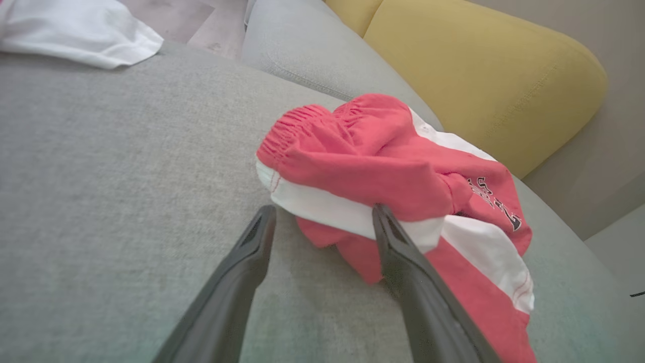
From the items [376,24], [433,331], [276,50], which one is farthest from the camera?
[376,24]

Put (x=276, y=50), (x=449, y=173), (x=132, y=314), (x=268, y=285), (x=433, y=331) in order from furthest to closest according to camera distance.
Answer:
(x=276, y=50) → (x=449, y=173) → (x=268, y=285) → (x=132, y=314) → (x=433, y=331)

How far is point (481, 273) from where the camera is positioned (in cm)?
15.9

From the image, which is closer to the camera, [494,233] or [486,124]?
[494,233]

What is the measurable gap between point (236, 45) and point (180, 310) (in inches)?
65.84

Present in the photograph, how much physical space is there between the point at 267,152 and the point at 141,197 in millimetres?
67

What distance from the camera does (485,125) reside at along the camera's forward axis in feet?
2.195

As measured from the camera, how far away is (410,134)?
21.1 centimetres

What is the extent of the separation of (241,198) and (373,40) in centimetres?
145.8

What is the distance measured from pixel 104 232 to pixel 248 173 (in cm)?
8.0

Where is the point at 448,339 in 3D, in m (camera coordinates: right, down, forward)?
(0.029, 0.034, 0.056)

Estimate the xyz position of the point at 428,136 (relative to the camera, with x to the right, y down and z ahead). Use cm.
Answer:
(12.1, -6.5, 28.4)

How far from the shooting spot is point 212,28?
146.0cm

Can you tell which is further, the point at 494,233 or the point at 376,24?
the point at 376,24

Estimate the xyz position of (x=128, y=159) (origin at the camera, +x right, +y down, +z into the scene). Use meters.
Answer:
(-0.106, -0.018, 0.131)

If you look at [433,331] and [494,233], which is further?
[494,233]

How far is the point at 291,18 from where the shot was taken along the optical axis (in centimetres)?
74.9

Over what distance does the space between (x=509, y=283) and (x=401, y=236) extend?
0.440 feet

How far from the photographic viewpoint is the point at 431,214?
108 mm

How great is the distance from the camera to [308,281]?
13.0 centimetres

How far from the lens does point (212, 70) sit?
0.246 m

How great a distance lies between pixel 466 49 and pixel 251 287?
961 mm

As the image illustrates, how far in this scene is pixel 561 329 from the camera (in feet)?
0.680
